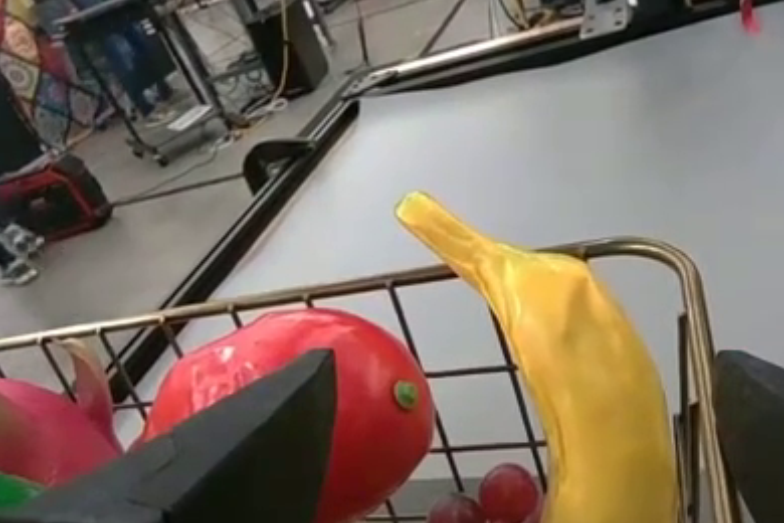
**Question:** How much reach is still needed along the approach axis to get level with the red fruit at (x=384, y=425)?
**Answer:** 4.0 cm.

**Question:** How distant is the banana at (x=590, y=377) from the gripper fingertips?
**Answer:** 4.9 cm.

**Question:** The red fruit at (x=384, y=425) — how much sideways and how much up or down to line up?
**Answer:** Left by 3.1 cm, down by 3.6 cm.

